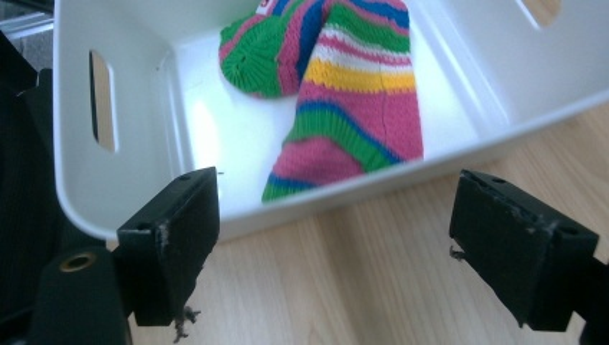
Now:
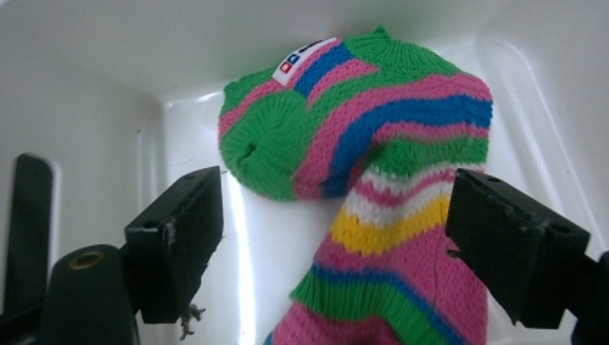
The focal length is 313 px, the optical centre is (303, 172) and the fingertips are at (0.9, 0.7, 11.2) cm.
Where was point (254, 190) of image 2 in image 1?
[249, 89]
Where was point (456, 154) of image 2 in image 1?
[385, 40]
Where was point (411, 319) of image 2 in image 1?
[370, 153]
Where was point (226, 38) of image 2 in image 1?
out of view
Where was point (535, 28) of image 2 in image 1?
out of view
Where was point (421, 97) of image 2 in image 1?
out of view
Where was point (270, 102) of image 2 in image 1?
[256, 29]
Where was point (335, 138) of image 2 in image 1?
[300, 20]
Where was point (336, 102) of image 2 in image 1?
[300, 3]
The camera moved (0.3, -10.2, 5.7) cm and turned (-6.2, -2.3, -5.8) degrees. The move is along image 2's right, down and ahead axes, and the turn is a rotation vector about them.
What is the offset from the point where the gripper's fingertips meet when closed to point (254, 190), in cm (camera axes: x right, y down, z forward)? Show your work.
Same point in image 1: (249, 89)
Lens distortion: small
Without the rotation = (249, 89) rotated by (6.2, 2.3, 5.8) degrees = (271, 48)
Shift in y = 48 - 190 = -142 px
Pixels from centre = 48 - 172 = -124 px
Depth = (focal length * move down - pixels from centre * move ahead) / shift = (313 * (-10.2) - (-124) * 5.7) / (-142) = (-3192.6 - (-706.8)) / (-142) = -2485.8 / (-142) = 17.5 cm
Right of the camera = (x - centre x) * depth / focal length = (254 - 303) * 17.5 / 313 = -2.7 cm
Down from the camera = (y - centre y) * depth / focal length = (190 - 172) * 17.5 / 313 = 1.0 cm
Offset = (right, down, depth) - fingertips = (-2.7, 1.0, 17.5) - (0.9, 0.7, 11.2) = (-3.6, 0.3, 6.3) cm
Would closing now pinch that exact spot? no
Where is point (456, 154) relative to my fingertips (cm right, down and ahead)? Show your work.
Same point in image 1: (385, 40)
Lens distortion: small
Without the rotation = (385, 40) rotated by (6.2, 2.3, 5.8) degrees = (419, 7)
Shift in y = 7 - 154 = -147 px
Pixels from centre = 7 - 172 = -165 px
Depth = (focal length * move down - pixels from centre * move ahead) / shift = (313 * (-10.2) - (-165) * 5.7) / (-147) = (-3192.6 - (-940.5)) / (-147) = -2252.1 / (-147) = 15.3 cm
Right of the camera = (x - centre x) * depth / focal length = (456 - 303) * 15.3 / 313 = 7.5 cm
Down from the camera = (y - centre y) * depth / focal length = (154 - 172) * 15.3 / 313 = -0.9 cm
Offset = (right, down, depth) - fingertips = (7.5, -0.9, 15.3) - (0.9, 0.7, 11.2) = (6.6, -1.6, 4.1) cm
Would closing now pinch that exact spot? no
